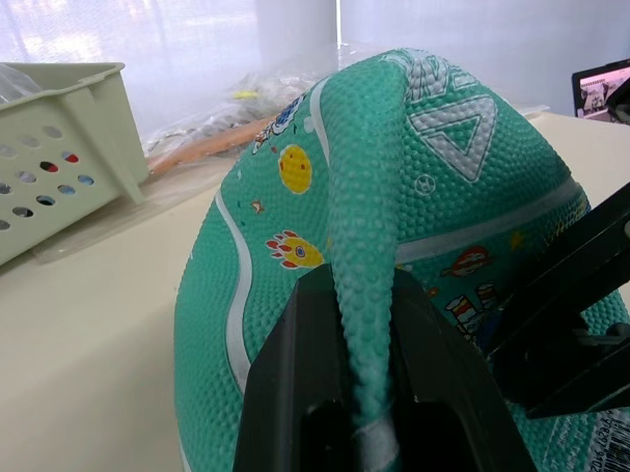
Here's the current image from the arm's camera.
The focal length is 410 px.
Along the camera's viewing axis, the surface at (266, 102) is 55.6cm out.
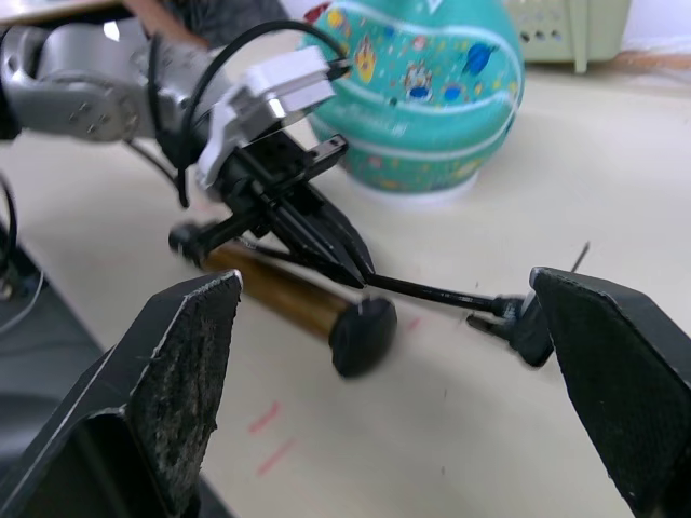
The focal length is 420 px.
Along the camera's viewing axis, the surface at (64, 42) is 25.1cm out.
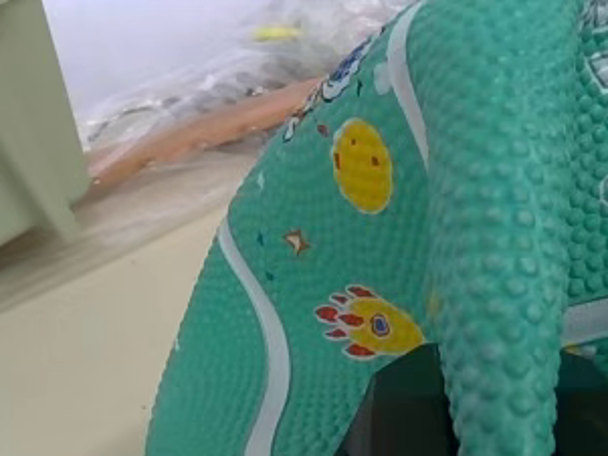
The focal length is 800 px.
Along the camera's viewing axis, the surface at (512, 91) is 7.9cm out.
